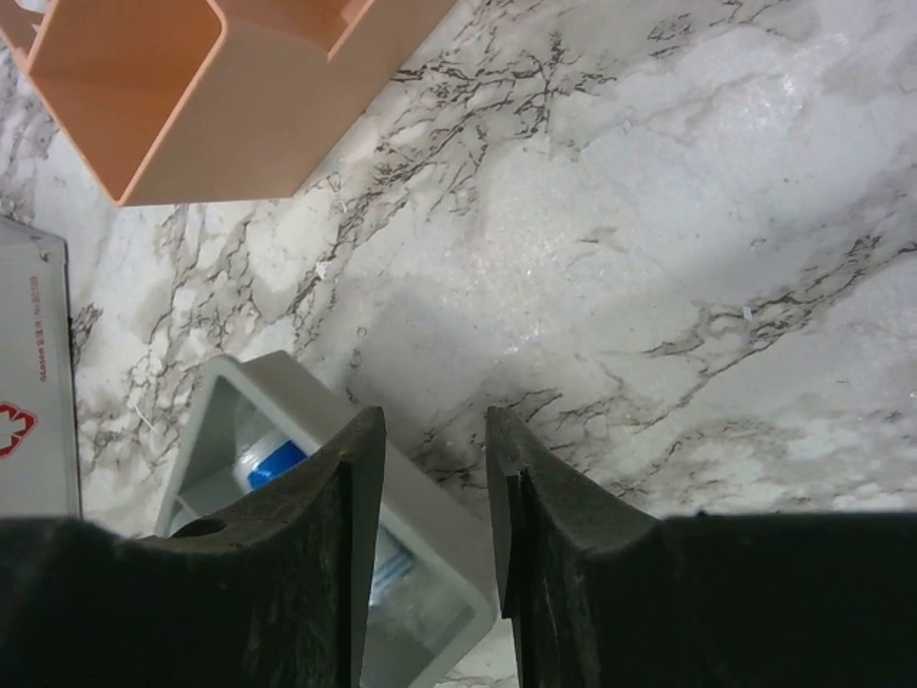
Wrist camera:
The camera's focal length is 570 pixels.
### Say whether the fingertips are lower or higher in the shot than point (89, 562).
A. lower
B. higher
B. higher

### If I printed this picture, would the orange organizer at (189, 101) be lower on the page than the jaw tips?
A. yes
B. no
B. no

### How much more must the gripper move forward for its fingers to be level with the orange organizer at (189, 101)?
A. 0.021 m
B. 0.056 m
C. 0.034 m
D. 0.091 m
D. 0.091 m

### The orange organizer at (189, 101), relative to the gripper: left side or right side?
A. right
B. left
B. left

